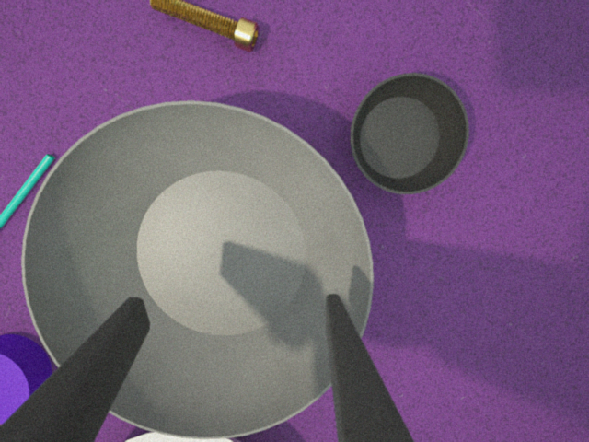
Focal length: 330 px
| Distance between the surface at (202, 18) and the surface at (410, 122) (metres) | 0.10 |
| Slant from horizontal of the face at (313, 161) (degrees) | 73 |
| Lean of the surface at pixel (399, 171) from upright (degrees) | 90 |
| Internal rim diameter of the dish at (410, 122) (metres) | 0.05 |
